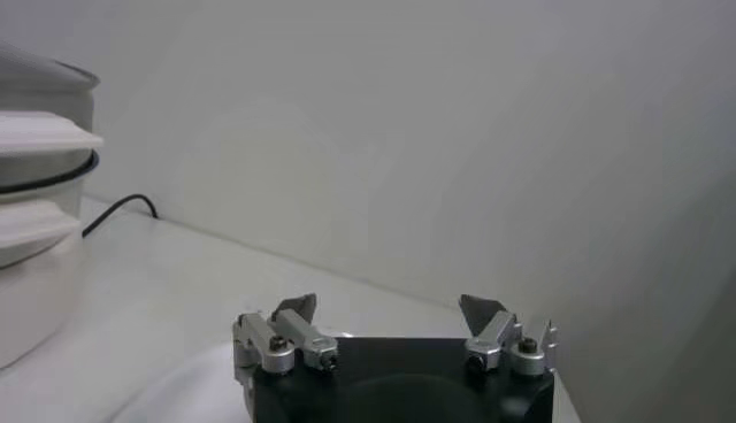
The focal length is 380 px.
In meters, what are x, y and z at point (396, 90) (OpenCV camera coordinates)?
(0.031, -0.162, 0.497)

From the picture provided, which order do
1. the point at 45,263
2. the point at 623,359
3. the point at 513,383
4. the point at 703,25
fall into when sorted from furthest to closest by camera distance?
the point at 623,359 > the point at 703,25 > the point at 45,263 > the point at 513,383

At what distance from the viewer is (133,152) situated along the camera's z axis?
23.37 inches

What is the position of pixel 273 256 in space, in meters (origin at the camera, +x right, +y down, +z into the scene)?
(-0.154, 0.068, 0.585)

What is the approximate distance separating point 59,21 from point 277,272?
1.656 feet

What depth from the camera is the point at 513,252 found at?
0.521 metres

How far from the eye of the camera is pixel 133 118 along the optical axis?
0.579m

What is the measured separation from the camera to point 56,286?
303 mm

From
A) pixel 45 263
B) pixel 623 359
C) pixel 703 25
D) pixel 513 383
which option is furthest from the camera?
pixel 623 359

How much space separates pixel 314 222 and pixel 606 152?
1.319ft

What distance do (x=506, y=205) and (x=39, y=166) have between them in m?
0.481

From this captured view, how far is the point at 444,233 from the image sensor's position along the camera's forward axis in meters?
0.533

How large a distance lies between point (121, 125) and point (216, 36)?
0.713 feet

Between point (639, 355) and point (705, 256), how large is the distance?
0.160 meters

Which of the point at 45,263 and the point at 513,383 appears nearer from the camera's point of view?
the point at 513,383

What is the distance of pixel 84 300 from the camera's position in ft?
1.261

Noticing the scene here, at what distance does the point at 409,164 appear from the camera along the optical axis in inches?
20.36

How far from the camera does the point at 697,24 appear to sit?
419 millimetres

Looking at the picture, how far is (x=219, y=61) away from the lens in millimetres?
533

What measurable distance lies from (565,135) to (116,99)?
652mm

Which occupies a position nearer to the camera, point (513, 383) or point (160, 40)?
point (513, 383)

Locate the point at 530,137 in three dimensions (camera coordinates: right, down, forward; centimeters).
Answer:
(20.2, -9.7, 48.0)

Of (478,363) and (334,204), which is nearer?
(478,363)
